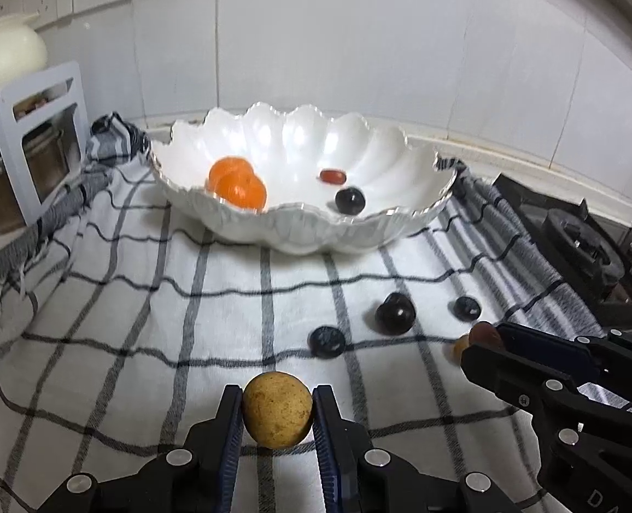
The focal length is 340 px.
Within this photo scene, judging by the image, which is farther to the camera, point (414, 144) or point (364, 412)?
point (414, 144)

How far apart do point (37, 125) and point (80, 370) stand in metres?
0.269

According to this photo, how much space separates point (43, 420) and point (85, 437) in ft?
0.114

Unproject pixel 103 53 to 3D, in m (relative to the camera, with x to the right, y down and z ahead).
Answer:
(-0.268, -0.292, 0.326)

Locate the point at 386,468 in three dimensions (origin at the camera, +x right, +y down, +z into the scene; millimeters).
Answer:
(18, 49, 66)

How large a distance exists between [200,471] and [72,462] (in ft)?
0.423

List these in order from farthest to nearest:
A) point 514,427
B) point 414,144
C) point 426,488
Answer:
1. point 414,144
2. point 514,427
3. point 426,488

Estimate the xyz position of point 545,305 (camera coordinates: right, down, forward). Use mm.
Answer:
(199, 32, 238)

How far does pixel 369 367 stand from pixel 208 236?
0.175 metres

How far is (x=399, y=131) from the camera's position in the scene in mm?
381

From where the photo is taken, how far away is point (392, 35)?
14.94 inches

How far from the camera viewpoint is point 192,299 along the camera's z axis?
0.224 m

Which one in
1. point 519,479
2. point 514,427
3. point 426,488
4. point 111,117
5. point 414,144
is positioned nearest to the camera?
point 426,488

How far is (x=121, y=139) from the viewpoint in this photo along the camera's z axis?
361mm

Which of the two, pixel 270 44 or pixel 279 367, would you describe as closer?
pixel 279 367

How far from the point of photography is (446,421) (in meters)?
0.173

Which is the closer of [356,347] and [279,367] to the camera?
[279,367]

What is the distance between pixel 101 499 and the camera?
48mm

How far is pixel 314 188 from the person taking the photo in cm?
35.7

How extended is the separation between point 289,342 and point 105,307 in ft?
0.449

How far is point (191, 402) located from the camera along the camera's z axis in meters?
0.162

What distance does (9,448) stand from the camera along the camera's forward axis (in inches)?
4.27

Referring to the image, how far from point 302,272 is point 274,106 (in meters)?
0.283
